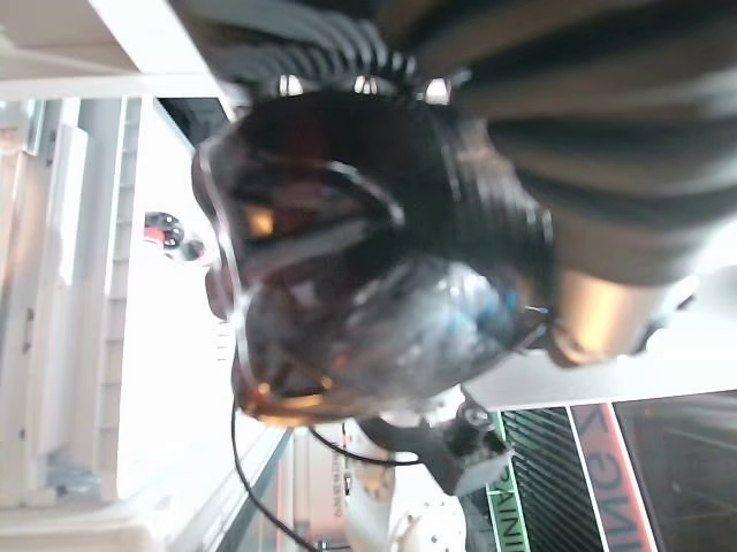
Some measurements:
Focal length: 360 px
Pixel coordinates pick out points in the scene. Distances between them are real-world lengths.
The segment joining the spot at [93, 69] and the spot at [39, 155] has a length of 146 mm.
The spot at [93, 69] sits 202 mm from the camera.
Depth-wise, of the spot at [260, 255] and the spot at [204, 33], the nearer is the spot at [204, 33].
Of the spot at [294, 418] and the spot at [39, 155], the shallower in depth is the spot at [294, 418].
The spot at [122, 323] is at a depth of 267 mm.
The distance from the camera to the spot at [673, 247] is 62 mm.
